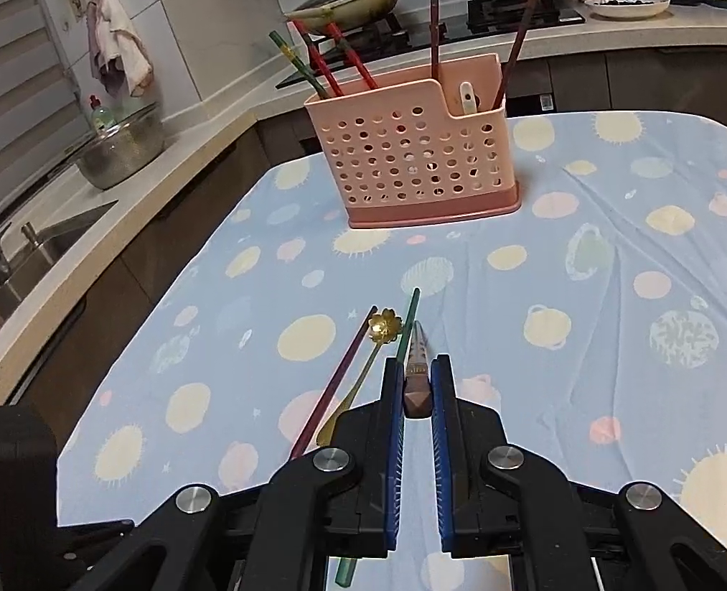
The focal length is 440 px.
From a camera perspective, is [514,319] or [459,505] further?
[514,319]

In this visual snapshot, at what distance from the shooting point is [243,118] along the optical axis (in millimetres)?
950

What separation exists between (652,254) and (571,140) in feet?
0.741

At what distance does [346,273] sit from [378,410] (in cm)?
32.5

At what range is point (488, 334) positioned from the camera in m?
0.307

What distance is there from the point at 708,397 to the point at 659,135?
0.363 metres

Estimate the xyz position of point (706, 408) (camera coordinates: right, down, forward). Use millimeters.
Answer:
(198, 72, 199)

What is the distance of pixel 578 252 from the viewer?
0.333m

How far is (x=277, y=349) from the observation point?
1.225 ft

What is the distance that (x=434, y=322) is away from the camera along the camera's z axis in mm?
335

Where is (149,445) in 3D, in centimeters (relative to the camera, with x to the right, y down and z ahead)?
(-18.5, 12.9, 33.5)

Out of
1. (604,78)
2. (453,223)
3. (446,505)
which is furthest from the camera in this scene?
(604,78)

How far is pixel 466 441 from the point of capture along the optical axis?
0.087 meters

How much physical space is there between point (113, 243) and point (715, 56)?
1167 mm

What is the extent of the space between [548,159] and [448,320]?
261 mm

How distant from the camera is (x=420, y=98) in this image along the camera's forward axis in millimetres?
355

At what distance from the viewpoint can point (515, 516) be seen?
0.069 meters

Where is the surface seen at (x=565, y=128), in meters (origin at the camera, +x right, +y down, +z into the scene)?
(0.244, -0.202, 0.475)

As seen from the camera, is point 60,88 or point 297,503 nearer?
point 297,503

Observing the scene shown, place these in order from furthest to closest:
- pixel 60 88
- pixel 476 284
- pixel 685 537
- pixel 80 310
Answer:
1. pixel 60 88
2. pixel 80 310
3. pixel 476 284
4. pixel 685 537

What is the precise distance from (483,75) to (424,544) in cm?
39.0

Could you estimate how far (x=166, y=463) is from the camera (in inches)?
12.41

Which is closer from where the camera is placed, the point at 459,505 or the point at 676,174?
the point at 459,505
